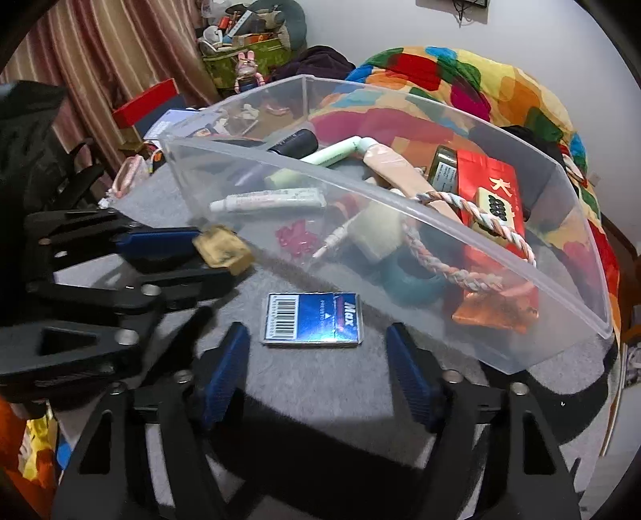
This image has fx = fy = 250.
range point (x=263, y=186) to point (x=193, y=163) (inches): 2.2
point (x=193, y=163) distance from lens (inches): 4.8
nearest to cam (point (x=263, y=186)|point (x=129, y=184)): point (x=263, y=186)
